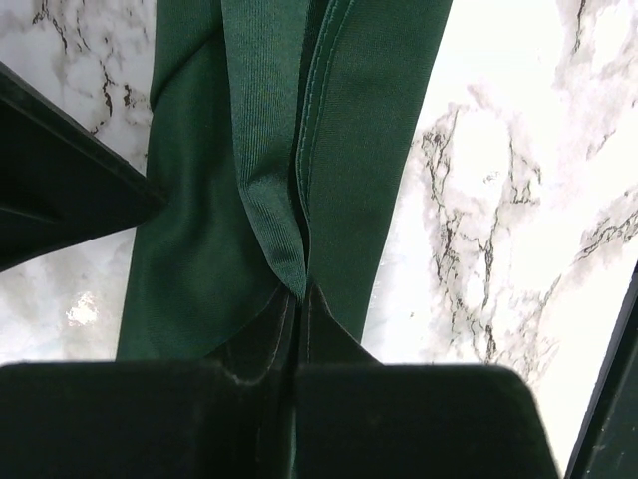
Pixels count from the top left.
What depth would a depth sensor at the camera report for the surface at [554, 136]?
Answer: 0.162 m.
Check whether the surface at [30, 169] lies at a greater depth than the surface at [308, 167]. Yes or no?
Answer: No.
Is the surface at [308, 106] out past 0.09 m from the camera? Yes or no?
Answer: Yes.
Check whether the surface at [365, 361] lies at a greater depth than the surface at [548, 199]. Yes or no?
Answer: No.
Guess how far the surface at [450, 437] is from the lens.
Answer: 0.030 m.
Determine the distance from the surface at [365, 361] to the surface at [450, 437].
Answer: 0.048 m.
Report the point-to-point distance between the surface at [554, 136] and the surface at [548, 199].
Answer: 0.027 m.
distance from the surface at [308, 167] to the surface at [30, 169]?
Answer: 0.081 m.
